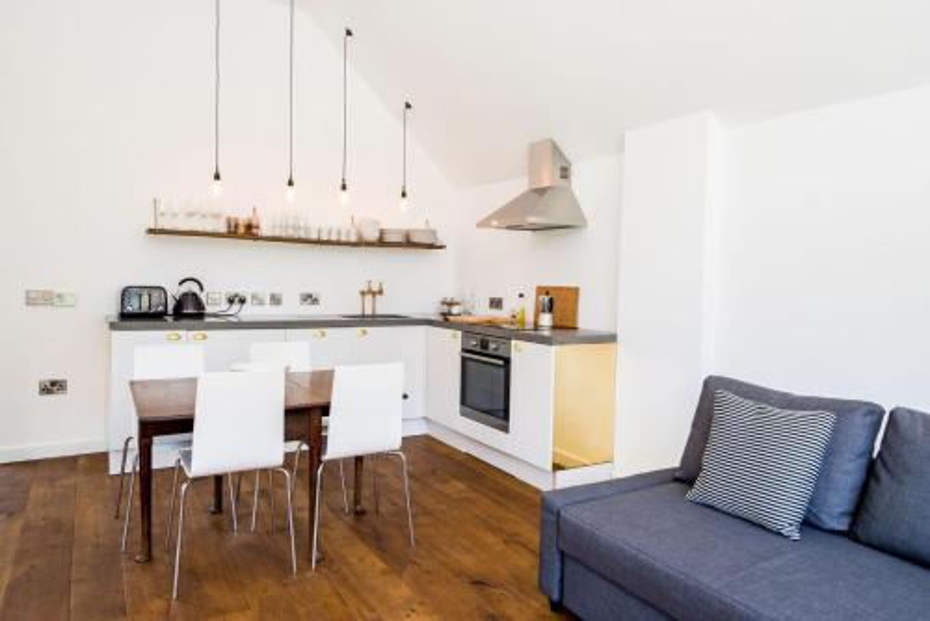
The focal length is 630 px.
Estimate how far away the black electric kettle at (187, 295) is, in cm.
443.4
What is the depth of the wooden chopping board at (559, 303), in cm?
440.2
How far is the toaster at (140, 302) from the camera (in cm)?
429.3
